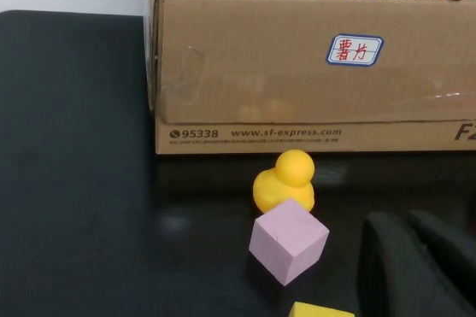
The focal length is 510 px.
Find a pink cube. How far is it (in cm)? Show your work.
Location: (289, 237)
Edge pixels: (263, 215), (312, 264)
Apparent span = √((312 − 263)² + (264 − 215)²) = 69 px
True span ≈ 5.0 cm
Distance = focal length × true span ÷ apparent span = 510 × 5.0 ÷ 69 = 37.0 cm
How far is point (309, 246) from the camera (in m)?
0.35
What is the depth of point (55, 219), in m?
0.39
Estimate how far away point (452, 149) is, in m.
0.49
